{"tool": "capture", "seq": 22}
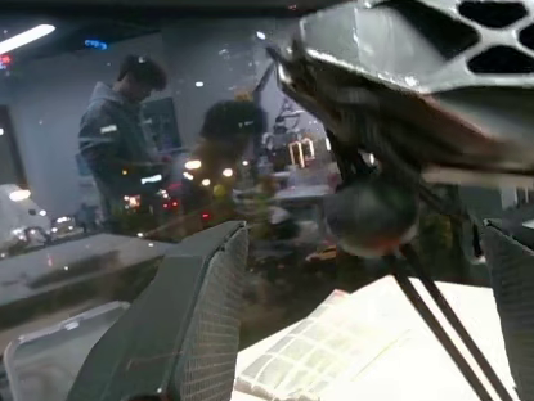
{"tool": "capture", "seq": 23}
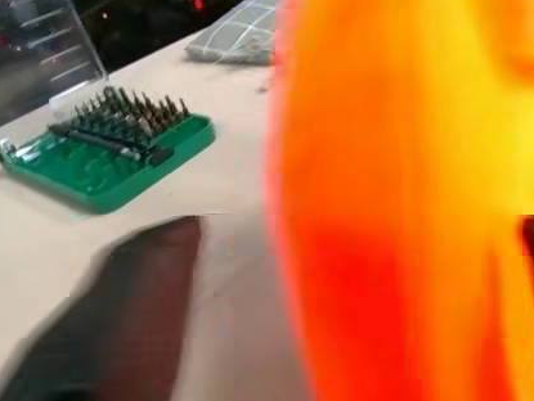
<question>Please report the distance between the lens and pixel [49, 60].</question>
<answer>42.3 centimetres.</answer>
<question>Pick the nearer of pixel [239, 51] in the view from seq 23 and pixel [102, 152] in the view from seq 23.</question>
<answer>Pixel [102, 152] in the view from seq 23.</answer>
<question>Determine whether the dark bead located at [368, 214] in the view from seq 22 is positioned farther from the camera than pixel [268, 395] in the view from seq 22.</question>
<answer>Nope.</answer>
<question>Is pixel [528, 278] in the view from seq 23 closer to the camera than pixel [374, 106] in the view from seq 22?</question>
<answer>Nope.</answer>
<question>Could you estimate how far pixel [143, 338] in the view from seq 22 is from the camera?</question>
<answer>6.8 centimetres.</answer>
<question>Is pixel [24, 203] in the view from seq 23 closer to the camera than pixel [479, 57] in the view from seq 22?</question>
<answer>Nope.</answer>
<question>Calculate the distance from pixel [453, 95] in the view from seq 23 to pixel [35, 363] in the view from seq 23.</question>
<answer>8.5 centimetres.</answer>
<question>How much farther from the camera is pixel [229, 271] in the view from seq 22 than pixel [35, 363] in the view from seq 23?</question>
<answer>2.8 centimetres.</answer>
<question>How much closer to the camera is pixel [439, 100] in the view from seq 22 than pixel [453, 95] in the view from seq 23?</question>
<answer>2.7 centimetres.</answer>
